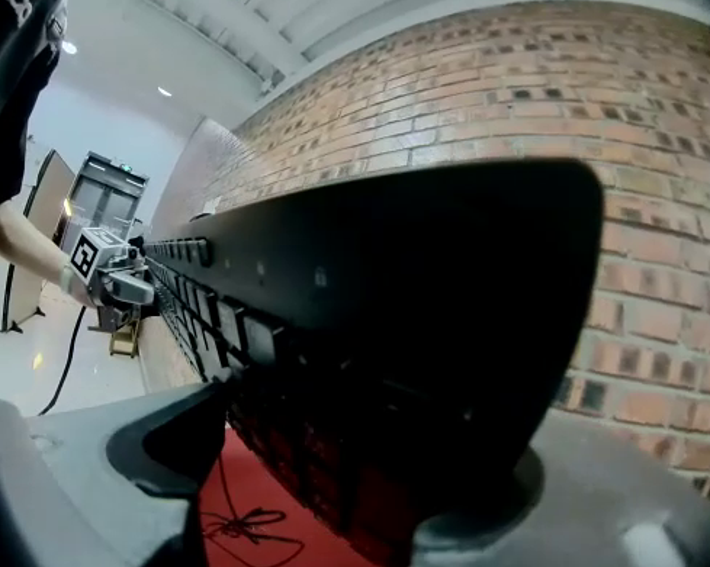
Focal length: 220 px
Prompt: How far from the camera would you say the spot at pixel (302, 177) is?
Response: About 0.731 m.

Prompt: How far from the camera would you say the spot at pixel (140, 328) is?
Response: About 1.858 m.

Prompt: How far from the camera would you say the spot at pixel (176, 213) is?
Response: About 2.032 m.

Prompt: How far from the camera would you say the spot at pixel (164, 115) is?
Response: About 3.137 m.

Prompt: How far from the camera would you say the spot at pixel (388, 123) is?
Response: About 0.582 m.

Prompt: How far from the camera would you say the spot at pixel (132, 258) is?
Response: About 0.250 m.

